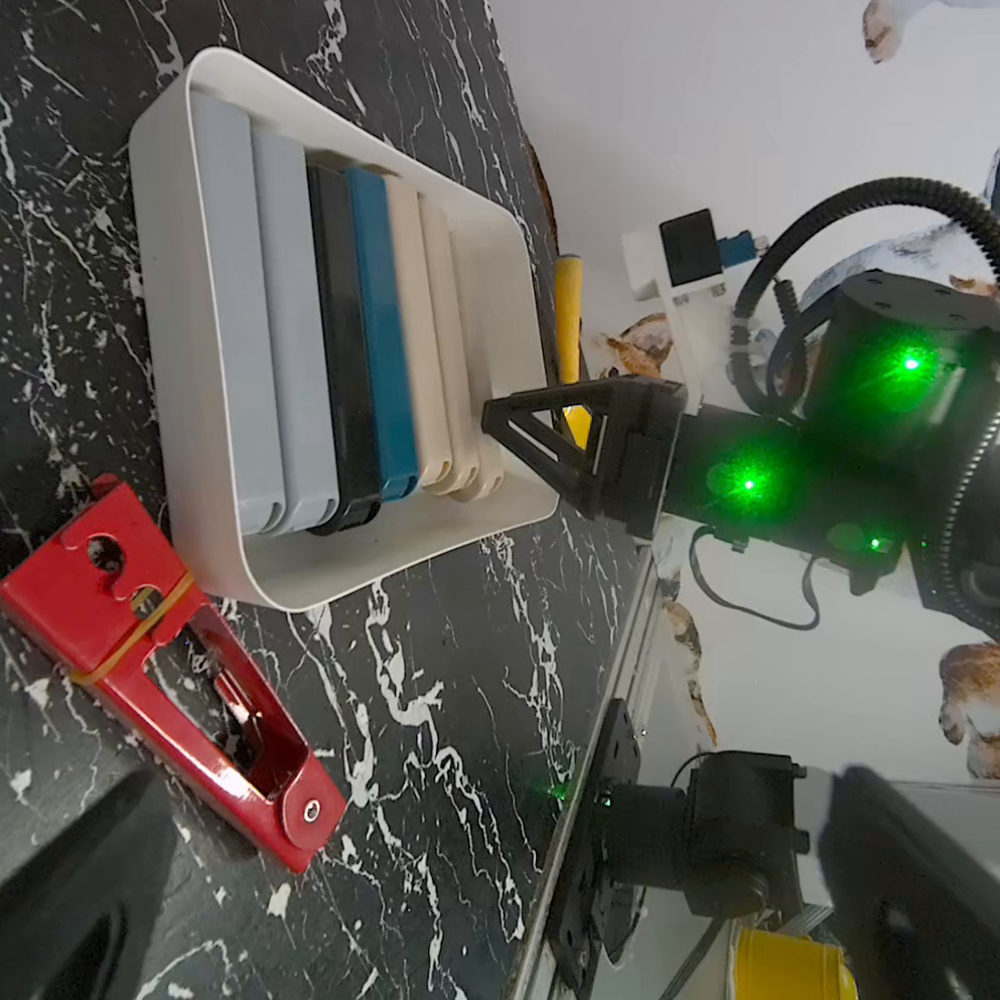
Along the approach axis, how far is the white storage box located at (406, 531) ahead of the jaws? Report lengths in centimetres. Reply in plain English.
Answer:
Still 21.3 centimeters.
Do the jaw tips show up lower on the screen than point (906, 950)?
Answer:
No.
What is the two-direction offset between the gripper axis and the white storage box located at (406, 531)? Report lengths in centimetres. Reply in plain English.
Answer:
Shift 4.7 centimeters to the left and 10.7 centimeters down.
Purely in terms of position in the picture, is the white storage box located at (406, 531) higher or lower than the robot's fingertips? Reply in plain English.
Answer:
In the picture, the white storage box located at (406, 531) appears higher than the robot's fingertips.
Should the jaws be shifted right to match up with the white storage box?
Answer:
No
